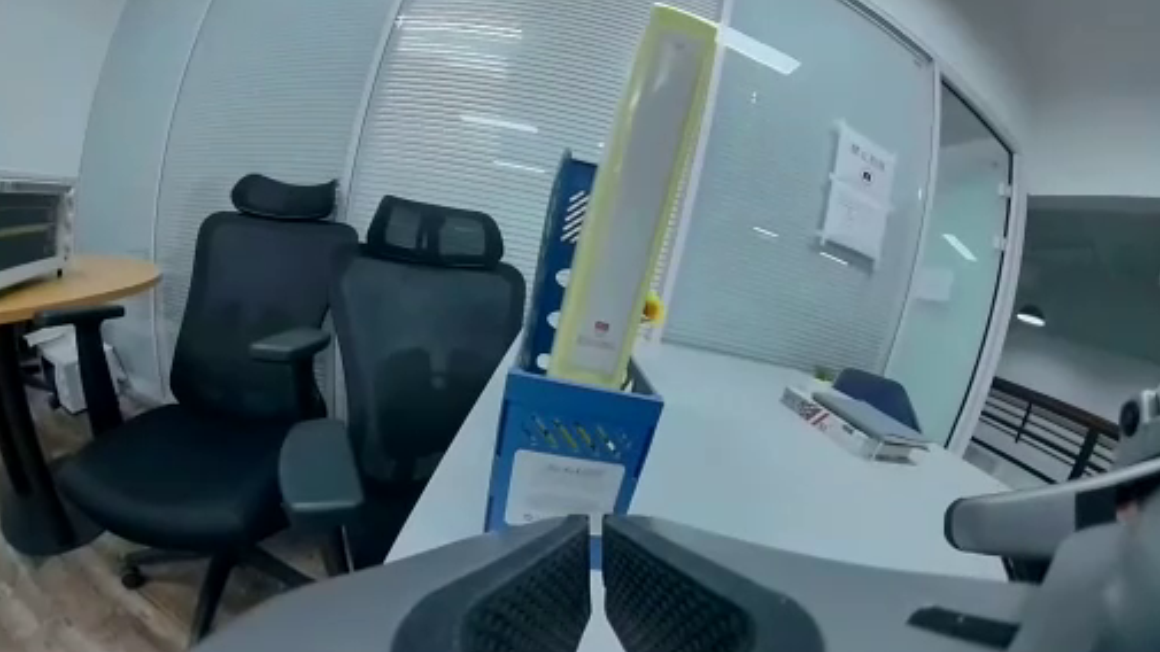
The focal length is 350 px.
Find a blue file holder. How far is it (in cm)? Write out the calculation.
Location: (586, 430)
Edges: (497, 449), (650, 440)
Size in the image = sqrt((650 - 497)^2 + (449 - 440)^2) = 153 px
Actual size ≈ 8.5 cm
Depth = focal length * actual size / size in the image = 350 * 8.5 / 153 = 19.4 cm
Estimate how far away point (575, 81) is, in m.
0.92
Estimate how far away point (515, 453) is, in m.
0.18
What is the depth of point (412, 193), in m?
0.95
